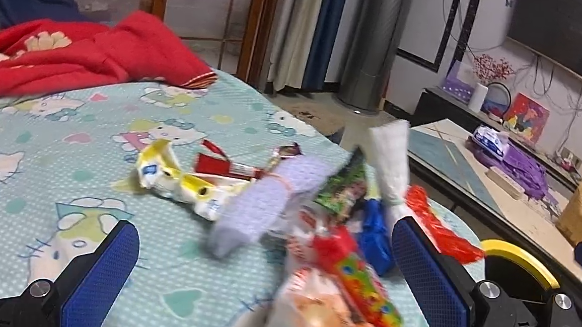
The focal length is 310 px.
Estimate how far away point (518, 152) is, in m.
0.967
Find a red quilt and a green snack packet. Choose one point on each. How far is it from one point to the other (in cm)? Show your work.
Red quilt: at (36, 57), depth ~ 40.3 cm
Green snack packet: at (344, 189), depth ~ 23.6 cm
Difference in the image plane ~ 47.3 cm
Depth difference = 40.3 - 23.6 = 16.7 cm
Total distance = sqrt(difference in the image plane**2 + depth difference**2) = sqrt(47.3**2 + 16.7**2) = 50.2 cm
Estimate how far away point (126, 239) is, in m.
0.099
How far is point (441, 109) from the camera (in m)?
1.794
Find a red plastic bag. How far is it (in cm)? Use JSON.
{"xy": [450, 243], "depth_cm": 23.9}
